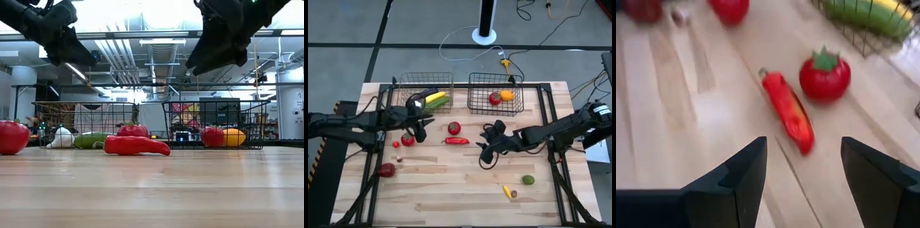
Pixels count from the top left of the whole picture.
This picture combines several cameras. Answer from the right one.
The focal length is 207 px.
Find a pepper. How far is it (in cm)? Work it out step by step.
Pixel: (790, 114)
Edge pixels: (777, 115), (800, 103)
Span in the image = sqrt((800 - 777)**2 + (115 - 103)**2) = 26 px
Physical span ~ 3.4 cm
Distance = focal length * physical span / span in the image = 207 * 3.4 / 26 = 27.1 cm
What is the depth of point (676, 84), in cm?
32.7
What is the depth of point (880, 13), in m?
0.346
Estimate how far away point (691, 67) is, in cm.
34.5
